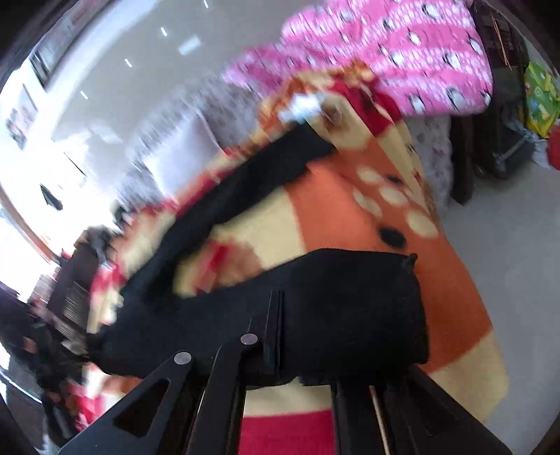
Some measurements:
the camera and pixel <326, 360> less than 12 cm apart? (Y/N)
Y
